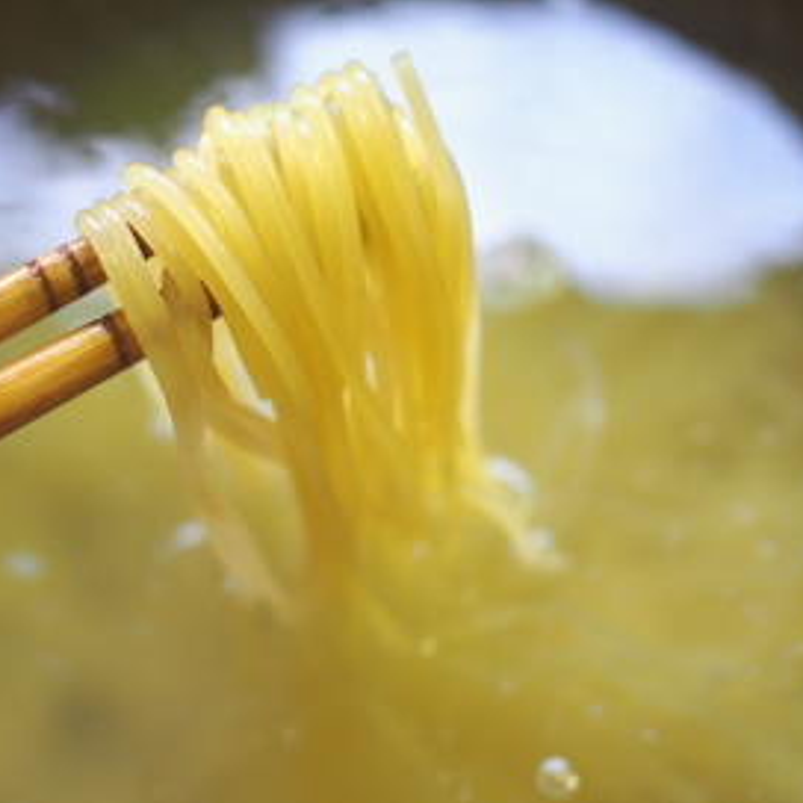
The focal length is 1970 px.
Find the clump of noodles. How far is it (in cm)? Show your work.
Location: (314, 335)
Edges: (273, 104), (361, 594)
Apparent size = sqrt((361 - 273)^2 + (594 - 104)^2) = 498 px
True size ≈ 6.5 cm
Distance = focal length * true size / apparent size = 1970 * 6.5 / 498 = 25.7 cm
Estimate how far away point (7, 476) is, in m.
0.309
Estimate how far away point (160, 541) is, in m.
0.302
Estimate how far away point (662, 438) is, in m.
0.308
